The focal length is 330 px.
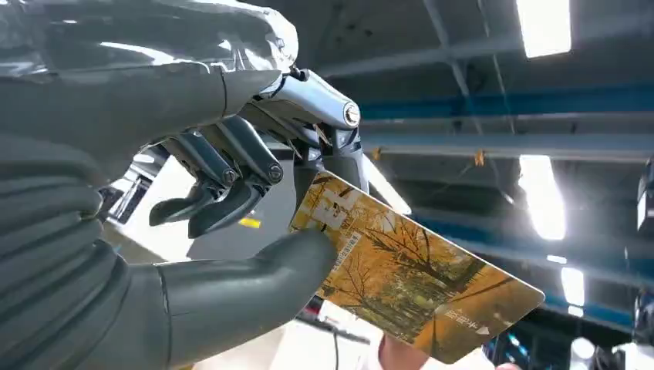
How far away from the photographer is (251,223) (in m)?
0.610
